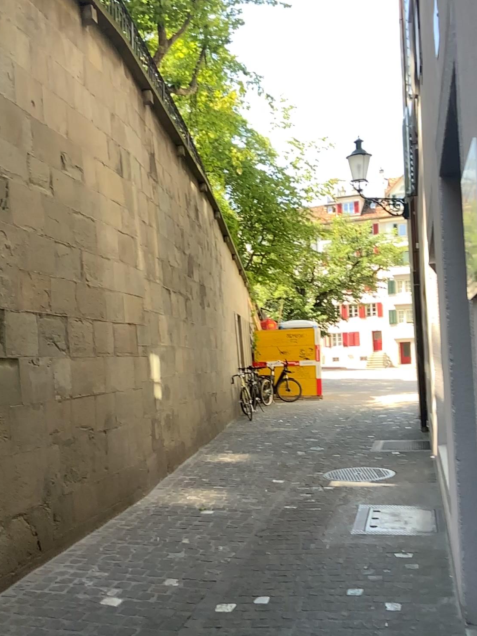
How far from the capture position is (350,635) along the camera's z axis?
318 centimetres

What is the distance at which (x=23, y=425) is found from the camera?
4.40 m

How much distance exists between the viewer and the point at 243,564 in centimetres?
428

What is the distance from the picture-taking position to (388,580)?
385 centimetres

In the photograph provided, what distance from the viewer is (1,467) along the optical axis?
4.10m

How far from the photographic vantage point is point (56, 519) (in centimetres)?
470

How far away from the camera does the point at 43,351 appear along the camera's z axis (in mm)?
4723
